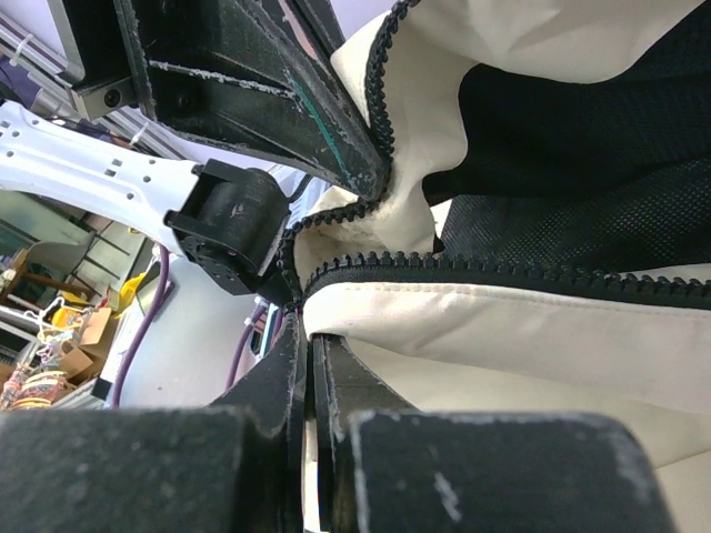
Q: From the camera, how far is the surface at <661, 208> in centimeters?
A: 22.3 cm.
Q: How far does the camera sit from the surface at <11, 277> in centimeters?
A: 412.0 cm.
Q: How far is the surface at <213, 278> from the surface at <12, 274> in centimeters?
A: 483.2 cm.
